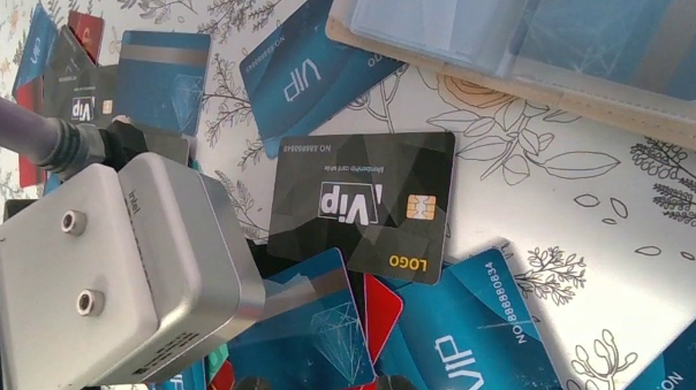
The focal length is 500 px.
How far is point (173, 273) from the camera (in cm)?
10.0
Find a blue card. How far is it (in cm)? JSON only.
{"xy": [309, 73], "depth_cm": 21.6}
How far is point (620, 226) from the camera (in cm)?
14.2
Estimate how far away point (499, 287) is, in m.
0.159
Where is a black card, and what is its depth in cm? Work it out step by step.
Pixel: (363, 184)
Edge pixels: (353, 271), (369, 135)
Size in pixels = sqrt((369 - 353)**2 + (271 - 135)**2) = 137 px
Physical size ~ 5.4 cm
Distance from the camera = focal length * physical size / size in pixels = 500 * 5.4 / 137 = 19.7 cm
